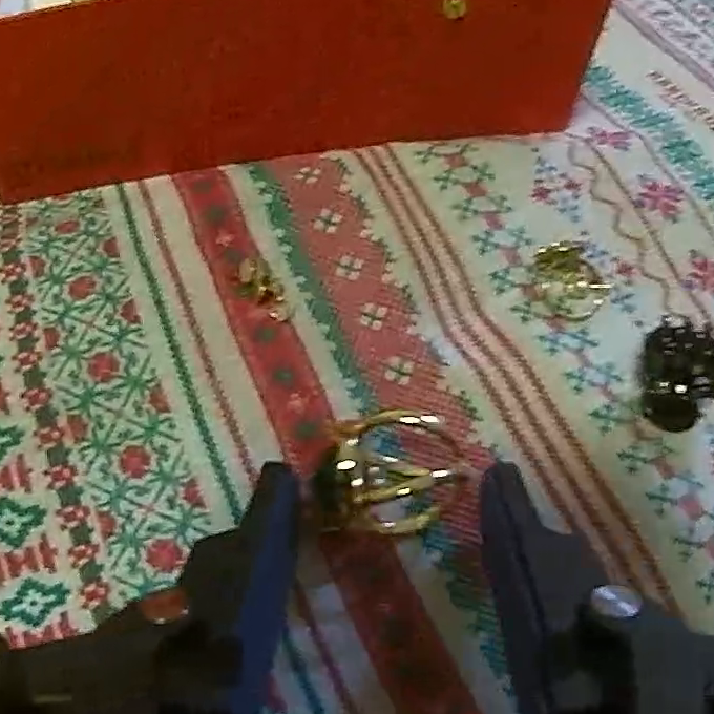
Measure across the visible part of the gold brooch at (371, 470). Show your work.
Physical size ≈ 2.8 cm
Edges: (320, 465), (459, 479)
Size in pixels = √((459 − 320)² + (479 − 465)²) = 140 px
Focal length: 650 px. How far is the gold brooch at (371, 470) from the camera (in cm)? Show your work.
Distance from the camera = focal length × physical size / size in pixels = 650 × 2.8 / 140 = 13.0 cm
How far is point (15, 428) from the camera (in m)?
0.121
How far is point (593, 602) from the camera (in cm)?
7.5
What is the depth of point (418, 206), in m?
0.167
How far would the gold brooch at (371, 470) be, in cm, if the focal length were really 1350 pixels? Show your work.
Distance from the camera = focal length × physical size / size in pixels = 1350 × 2.8 / 140 = 27.0 cm
